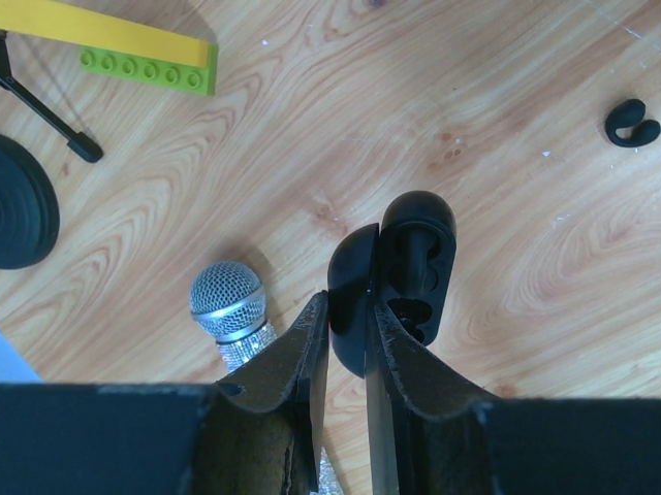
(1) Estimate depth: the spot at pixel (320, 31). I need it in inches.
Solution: Around 10.7 in
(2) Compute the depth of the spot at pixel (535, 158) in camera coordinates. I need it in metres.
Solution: Around 0.257 m
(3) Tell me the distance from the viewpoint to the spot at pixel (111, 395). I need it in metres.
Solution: Around 0.035 m
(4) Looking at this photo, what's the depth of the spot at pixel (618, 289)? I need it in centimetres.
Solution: Around 26.3 cm
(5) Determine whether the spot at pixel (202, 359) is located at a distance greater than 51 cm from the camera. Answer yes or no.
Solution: No
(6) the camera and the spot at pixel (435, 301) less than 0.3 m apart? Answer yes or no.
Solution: Yes
